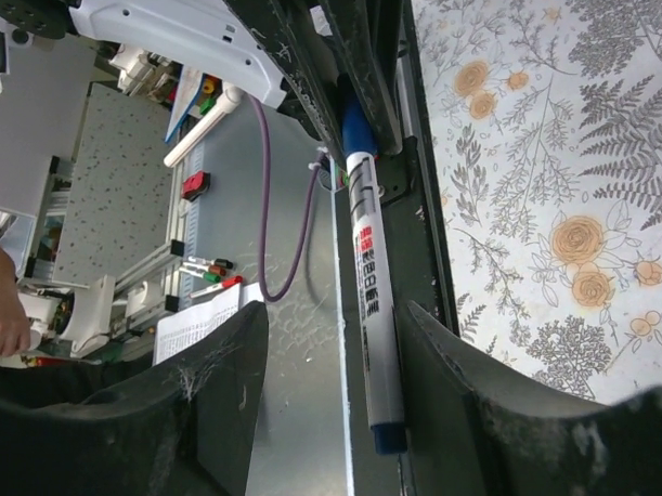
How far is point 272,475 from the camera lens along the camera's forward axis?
1.756ft

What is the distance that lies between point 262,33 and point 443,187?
1.129 ft

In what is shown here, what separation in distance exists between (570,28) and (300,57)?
14.56 inches

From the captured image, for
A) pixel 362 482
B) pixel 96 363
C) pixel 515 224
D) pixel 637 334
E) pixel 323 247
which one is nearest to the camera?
pixel 637 334

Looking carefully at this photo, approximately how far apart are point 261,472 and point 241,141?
526 millimetres

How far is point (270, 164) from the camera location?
0.706 metres

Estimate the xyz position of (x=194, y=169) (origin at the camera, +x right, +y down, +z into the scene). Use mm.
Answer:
(-265, -152, 909)

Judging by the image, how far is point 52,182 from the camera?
2132mm

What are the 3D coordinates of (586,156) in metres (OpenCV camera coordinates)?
(0.210, -0.075, 0.381)

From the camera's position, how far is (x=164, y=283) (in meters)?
0.877

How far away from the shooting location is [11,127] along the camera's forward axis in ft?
6.822

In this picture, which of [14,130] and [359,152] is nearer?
[359,152]

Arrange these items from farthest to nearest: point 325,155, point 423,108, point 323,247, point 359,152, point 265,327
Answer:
point 325,155 → point 323,247 → point 423,108 → point 359,152 → point 265,327

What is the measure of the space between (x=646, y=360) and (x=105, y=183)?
2.347m

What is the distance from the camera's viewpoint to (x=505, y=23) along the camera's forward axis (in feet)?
1.566

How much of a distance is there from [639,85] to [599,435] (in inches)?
16.58

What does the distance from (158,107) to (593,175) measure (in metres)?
2.577

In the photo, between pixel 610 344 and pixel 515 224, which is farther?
pixel 515 224

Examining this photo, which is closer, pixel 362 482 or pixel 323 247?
pixel 362 482

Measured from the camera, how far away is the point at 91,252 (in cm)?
207.7

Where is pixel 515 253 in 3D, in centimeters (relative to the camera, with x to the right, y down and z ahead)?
(15.9, 0.5, 40.3)

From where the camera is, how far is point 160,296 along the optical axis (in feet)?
2.846

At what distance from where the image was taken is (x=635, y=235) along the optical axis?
340 mm
